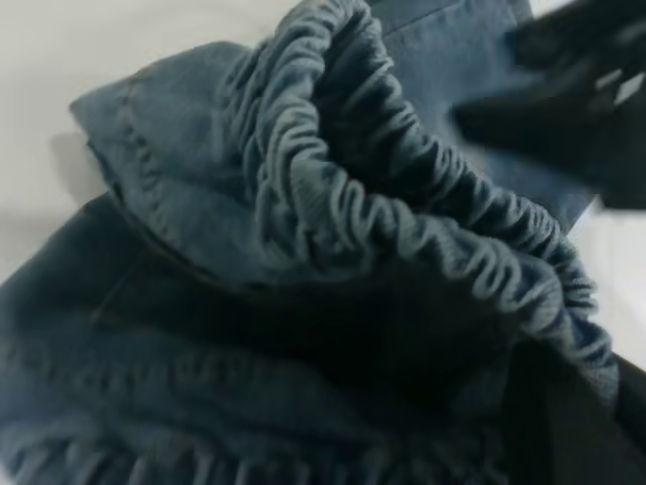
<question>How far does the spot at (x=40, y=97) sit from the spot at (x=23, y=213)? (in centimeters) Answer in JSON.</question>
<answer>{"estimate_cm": 5.8}</answer>
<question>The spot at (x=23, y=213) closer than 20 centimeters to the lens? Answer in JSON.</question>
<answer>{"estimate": false}</answer>
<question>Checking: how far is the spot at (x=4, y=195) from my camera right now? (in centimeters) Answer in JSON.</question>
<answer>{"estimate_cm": 29.7}</answer>
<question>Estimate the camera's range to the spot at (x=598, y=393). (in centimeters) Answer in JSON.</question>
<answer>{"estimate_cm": 10.4}</answer>
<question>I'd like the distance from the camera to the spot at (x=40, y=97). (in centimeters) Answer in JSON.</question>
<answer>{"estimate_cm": 30.6}</answer>
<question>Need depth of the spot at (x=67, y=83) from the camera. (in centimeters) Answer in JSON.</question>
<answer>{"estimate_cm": 31.2}</answer>
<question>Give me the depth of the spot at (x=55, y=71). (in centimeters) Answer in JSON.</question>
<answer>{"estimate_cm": 31.0}</answer>
